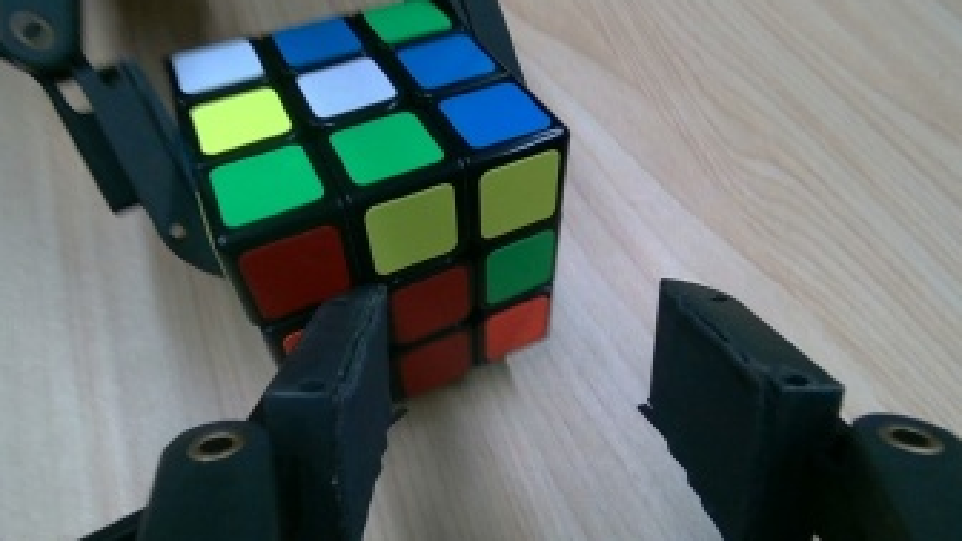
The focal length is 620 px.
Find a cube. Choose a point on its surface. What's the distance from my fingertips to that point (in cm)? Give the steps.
Where the fingertips would meet: pixel (517, 319), depth ≈ 11.2 cm
Cube: pixel (365, 156), depth ≈ 8.2 cm
Ahead = object depth − fingertip depth = 8.2 − 11.2 = -3.0 cm
Right of the fingertips ≈ -2.2 cm
Down from the fingertips ≈ -2.3 cm
Straight-line distance = √(ahead² + right² + down²) = √((-3.0)² + (-2.2)² + (-2.3)²) = 4.4 cm
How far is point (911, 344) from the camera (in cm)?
16.6
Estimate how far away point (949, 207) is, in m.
0.19
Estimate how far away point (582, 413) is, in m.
0.15
